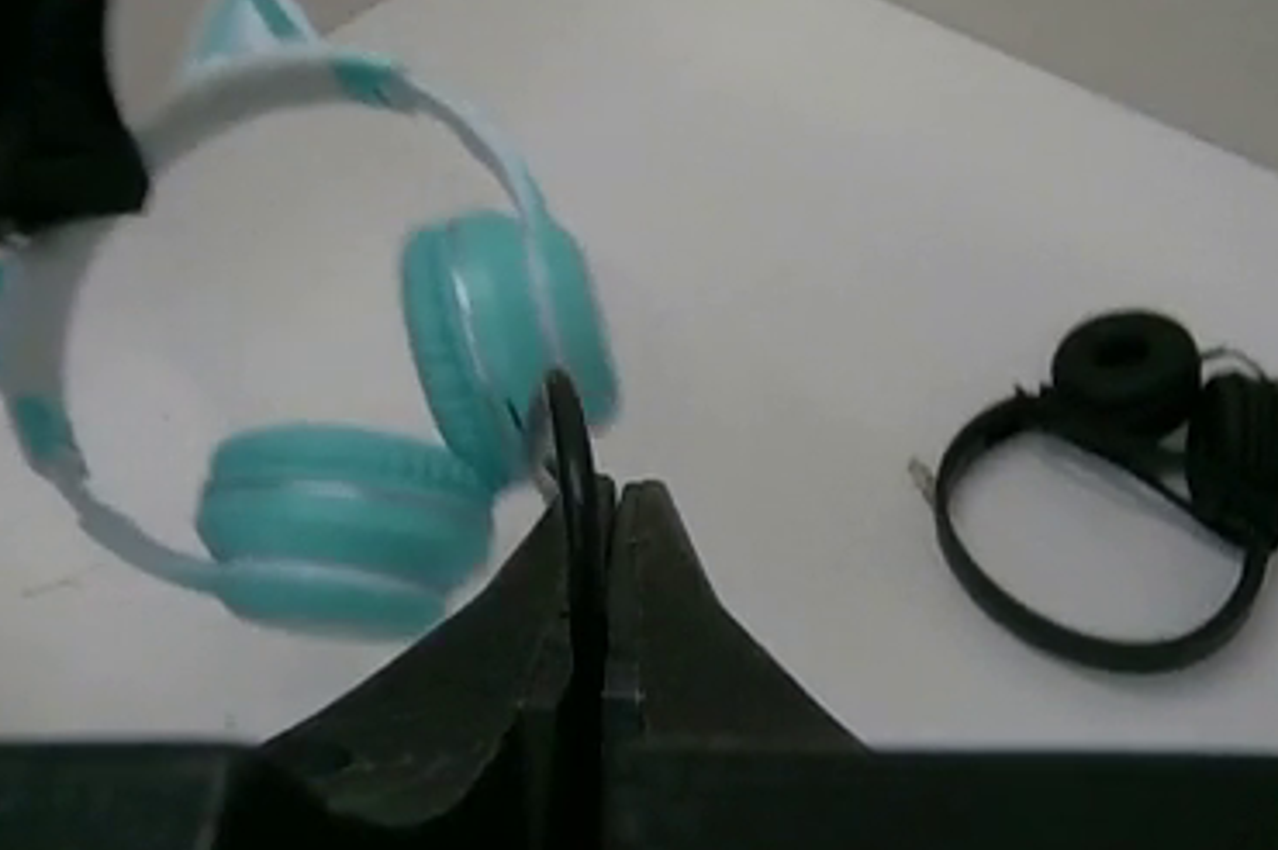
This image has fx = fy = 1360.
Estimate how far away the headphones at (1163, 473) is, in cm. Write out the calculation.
Real span ≈ 16.2 cm
Endpoints: (995, 620), (1271, 380)
Span in the image = √((1271 − 995)² + (620 − 380)²) = 366 px
Distance = focal length × real span / span in the image = 1360 × 16.2 / 366 = 60.2 cm
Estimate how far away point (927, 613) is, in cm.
60.4
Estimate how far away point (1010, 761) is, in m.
0.033
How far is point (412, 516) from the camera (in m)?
0.366
